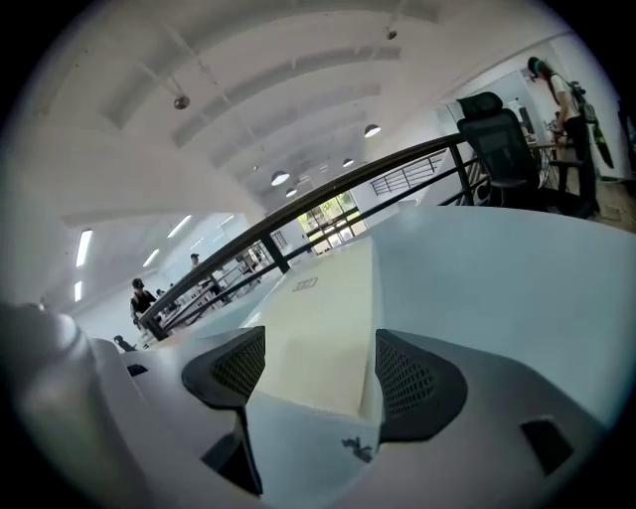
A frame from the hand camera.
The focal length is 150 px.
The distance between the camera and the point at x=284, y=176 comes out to 161.9 in.
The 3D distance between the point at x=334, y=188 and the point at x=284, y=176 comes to 160.4 in.
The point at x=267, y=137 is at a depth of 136.4 in.
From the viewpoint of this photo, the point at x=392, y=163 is 28.3 in away.
